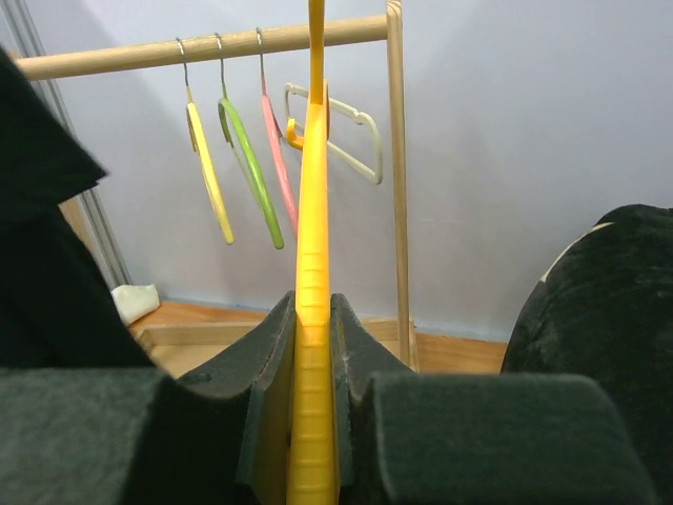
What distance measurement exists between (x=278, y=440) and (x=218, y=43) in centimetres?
52.7

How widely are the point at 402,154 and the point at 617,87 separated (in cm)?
33.3

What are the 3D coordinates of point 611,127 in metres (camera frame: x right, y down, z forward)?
(0.410, -0.180, 0.597)

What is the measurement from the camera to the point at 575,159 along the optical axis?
0.632 metres

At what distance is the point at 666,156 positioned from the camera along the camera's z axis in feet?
1.937

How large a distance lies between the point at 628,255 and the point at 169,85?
808mm

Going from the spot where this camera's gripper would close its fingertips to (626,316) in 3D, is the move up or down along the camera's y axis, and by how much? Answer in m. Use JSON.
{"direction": "down", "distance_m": 0.042}

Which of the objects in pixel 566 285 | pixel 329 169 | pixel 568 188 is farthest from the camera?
pixel 329 169

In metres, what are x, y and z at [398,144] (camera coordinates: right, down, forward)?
(0.083, -0.136, 0.528)

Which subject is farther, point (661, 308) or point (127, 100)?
point (127, 100)

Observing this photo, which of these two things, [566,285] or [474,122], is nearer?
[566,285]

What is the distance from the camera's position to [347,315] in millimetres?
119

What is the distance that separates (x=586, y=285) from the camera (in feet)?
1.457

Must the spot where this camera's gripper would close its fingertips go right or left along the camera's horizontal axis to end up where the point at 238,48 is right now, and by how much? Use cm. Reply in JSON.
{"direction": "left", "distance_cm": 11.2}

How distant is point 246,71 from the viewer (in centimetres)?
73.8

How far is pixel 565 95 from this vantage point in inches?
23.53

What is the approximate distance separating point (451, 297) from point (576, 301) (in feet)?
1.257

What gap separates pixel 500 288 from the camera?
2.536 feet

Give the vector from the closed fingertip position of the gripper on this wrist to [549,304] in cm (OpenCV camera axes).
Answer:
(25.6, 4.4, 32.0)

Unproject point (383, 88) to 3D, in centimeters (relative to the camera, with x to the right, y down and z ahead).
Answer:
(8.3, -26.8, 67.8)

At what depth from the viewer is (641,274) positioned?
1.363 ft

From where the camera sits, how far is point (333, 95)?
708 mm

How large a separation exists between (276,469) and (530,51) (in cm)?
67.4

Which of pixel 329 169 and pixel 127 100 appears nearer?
pixel 329 169

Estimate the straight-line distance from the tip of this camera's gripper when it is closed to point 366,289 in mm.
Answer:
730

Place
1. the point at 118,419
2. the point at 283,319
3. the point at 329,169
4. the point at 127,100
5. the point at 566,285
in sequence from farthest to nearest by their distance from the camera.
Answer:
the point at 127,100 → the point at 329,169 → the point at 566,285 → the point at 283,319 → the point at 118,419

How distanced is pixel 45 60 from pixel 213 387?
645 mm
